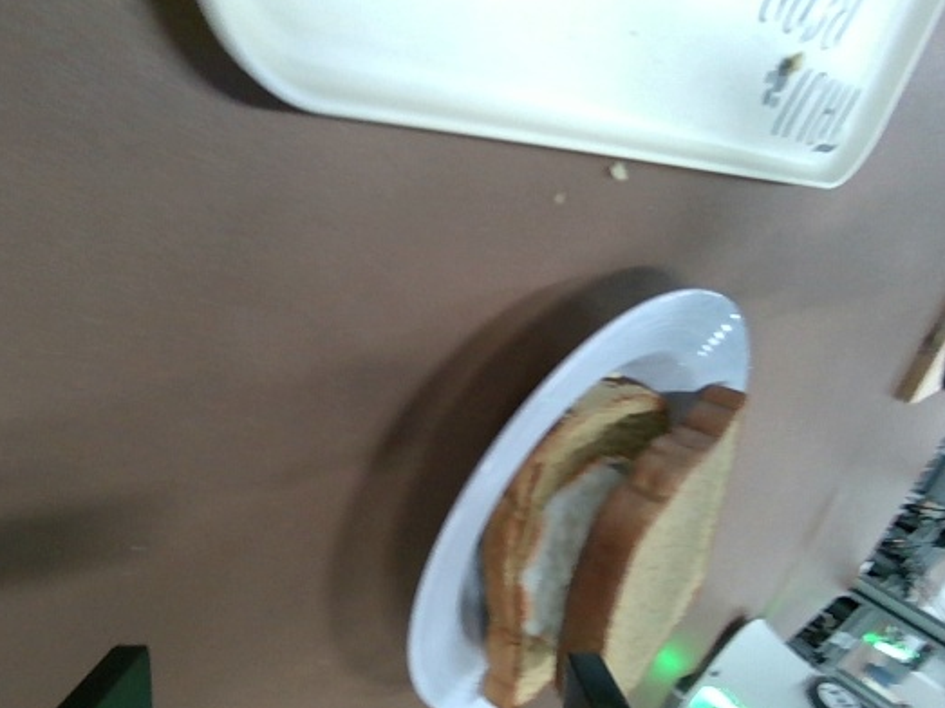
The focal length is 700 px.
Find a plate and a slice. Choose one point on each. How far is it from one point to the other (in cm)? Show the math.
Plate: at (680, 340), depth ≈ 28.7 cm
Slice: at (544, 515), depth ≈ 28.6 cm
Gap in the image plane ≈ 9.1 cm
Depth gap = 28.7 − 28.6 = 0.1 cm
Total distance = √(gap in the image plane² + depth gap²) = √(9.1² + 0.1²) = 9.1 cm
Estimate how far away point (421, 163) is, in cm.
19.9
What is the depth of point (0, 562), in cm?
17.4
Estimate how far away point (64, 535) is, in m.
0.182
